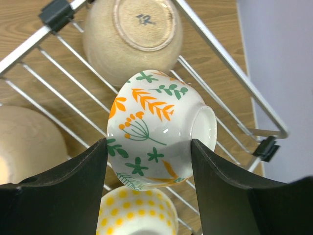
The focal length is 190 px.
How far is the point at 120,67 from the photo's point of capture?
0.19 m

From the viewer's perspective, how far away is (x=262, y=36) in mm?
352

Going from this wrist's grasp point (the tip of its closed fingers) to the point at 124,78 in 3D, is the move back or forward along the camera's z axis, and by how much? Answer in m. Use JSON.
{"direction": "forward", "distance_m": 0.054}

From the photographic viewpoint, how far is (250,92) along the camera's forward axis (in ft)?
0.78

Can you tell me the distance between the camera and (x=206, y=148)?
0.12 meters

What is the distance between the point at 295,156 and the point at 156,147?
0.32 meters

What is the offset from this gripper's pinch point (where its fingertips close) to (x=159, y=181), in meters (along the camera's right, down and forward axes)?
(0.007, 0.030, 0.003)

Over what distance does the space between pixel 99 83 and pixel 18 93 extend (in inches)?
3.94

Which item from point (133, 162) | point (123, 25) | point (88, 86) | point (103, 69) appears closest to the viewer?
point (133, 162)

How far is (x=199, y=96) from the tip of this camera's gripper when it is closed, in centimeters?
6.1

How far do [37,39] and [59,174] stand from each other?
0.521ft

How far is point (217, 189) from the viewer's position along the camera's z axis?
7.8 centimetres

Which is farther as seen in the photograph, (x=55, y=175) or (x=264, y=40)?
(x=264, y=40)

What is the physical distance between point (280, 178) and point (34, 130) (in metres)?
0.42

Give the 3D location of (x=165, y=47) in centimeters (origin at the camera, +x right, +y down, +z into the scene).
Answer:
(0.8, -6.8, 18.6)

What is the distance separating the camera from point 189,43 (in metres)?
0.31

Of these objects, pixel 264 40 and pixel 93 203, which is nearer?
pixel 93 203

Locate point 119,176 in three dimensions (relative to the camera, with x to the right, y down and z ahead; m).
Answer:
(-0.031, 0.047, 0.153)

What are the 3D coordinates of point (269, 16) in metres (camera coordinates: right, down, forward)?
(0.196, -0.178, 0.333)

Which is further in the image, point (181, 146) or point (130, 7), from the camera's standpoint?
point (130, 7)

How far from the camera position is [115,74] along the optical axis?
0.655ft

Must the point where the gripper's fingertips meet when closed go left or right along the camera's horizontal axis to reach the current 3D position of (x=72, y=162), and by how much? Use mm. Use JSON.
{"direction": "left", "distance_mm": 38}

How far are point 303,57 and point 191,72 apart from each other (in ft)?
0.60

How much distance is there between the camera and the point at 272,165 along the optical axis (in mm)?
378

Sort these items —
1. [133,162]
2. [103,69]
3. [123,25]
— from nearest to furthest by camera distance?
[133,162] < [123,25] < [103,69]

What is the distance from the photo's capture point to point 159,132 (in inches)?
5.72
